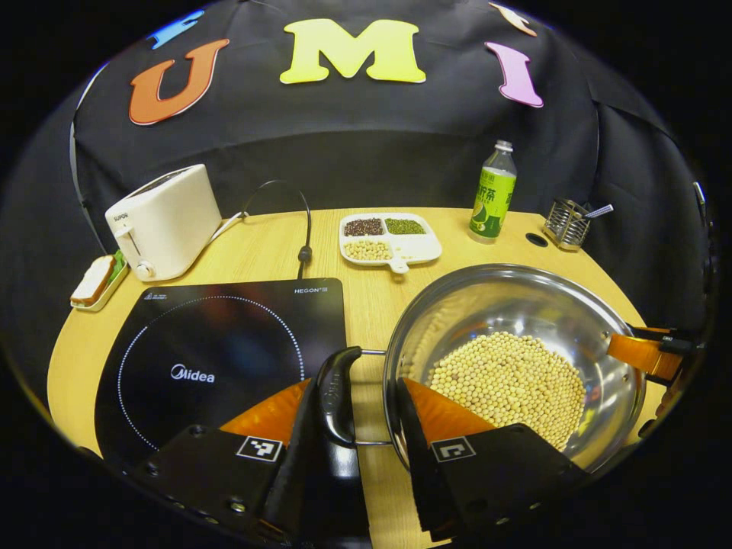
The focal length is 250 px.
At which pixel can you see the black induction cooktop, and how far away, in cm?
[213, 358], 16.5 cm

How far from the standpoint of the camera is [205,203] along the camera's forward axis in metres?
0.359

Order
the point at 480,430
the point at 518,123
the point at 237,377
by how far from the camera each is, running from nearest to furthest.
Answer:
the point at 480,430
the point at 237,377
the point at 518,123

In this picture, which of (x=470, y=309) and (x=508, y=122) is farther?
(x=508, y=122)

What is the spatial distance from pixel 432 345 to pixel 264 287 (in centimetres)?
17.8

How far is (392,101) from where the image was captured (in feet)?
1.375

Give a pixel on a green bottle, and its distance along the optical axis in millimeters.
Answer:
[492,197], 318 millimeters

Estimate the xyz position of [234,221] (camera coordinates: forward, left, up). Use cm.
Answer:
(46.8, 28.8, 13.3)

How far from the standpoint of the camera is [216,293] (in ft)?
0.763

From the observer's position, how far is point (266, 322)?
202 mm

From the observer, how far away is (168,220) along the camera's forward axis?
25.4cm

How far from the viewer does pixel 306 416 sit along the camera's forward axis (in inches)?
3.90

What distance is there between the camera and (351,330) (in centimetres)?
23.2

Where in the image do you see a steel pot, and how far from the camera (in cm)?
[488, 305], 21.6 cm

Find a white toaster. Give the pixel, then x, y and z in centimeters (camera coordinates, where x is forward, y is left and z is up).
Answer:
[168, 217], at (25.3, 28.1, 9.3)

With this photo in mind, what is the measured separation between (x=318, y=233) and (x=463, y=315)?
0.926 ft

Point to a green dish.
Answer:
[95, 280]

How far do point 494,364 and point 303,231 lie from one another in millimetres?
366

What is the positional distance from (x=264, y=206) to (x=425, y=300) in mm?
501

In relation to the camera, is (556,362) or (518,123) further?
(518,123)

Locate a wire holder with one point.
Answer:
(566,223)

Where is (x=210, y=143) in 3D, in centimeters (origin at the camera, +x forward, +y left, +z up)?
(40.5, 36.4, 35.1)

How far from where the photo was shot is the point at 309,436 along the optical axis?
0.090 meters
